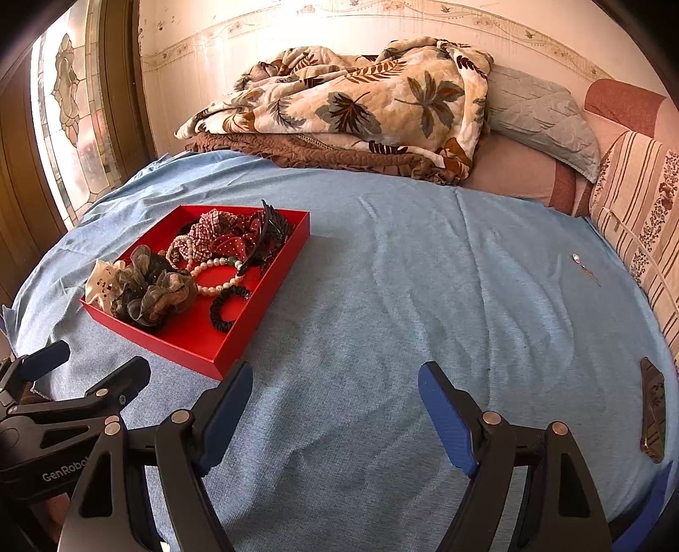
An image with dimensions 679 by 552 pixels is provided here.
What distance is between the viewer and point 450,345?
8.88 inches

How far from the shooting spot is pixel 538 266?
306mm

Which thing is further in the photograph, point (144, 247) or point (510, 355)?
point (144, 247)

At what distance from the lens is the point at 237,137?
0.610 meters

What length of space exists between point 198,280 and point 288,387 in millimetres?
175

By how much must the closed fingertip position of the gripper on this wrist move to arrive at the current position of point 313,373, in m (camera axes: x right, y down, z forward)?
(-0.019, 0.029, 0.075)

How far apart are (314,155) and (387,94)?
0.222 m

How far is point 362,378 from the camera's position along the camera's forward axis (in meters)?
0.202

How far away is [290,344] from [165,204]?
1.391ft

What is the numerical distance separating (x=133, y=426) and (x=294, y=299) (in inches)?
8.11

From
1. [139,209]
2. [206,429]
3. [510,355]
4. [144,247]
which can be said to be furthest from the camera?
[139,209]

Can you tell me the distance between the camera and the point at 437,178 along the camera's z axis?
0.519 m

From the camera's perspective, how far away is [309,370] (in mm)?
206

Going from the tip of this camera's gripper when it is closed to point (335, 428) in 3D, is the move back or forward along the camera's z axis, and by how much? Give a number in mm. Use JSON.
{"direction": "forward", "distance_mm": 41}

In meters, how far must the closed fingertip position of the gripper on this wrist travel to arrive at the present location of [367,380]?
0.082

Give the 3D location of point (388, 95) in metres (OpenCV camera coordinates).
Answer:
(0.111, -0.411, 0.421)

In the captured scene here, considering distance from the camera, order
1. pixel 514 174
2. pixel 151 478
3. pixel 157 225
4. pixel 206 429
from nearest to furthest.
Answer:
pixel 206 429 < pixel 151 478 < pixel 157 225 < pixel 514 174

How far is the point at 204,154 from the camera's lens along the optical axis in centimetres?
58.3

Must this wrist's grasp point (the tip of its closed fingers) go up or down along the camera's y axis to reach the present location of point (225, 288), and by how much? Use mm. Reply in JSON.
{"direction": "up", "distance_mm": 42}

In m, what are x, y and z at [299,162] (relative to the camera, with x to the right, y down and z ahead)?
(-0.086, -0.314, 0.570)

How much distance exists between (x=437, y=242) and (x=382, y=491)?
313 millimetres

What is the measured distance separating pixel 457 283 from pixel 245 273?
247 mm

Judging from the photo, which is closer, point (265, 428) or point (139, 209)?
point (265, 428)

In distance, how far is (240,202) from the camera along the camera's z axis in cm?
43.0

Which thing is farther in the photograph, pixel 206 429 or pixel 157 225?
pixel 157 225

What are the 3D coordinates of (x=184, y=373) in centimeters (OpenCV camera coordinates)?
(-13.2, 7.1, 19.4)

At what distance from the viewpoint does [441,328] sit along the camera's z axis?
0.240 m
